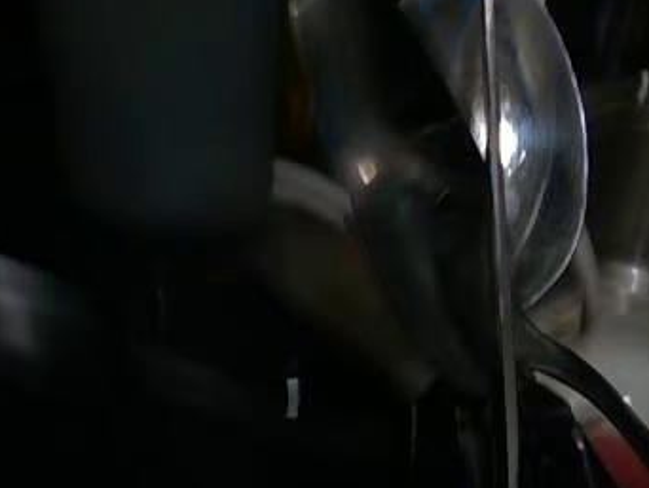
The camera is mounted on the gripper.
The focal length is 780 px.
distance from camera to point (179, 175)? 383 millimetres
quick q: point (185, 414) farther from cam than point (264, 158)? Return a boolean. False
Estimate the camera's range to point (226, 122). 382 millimetres
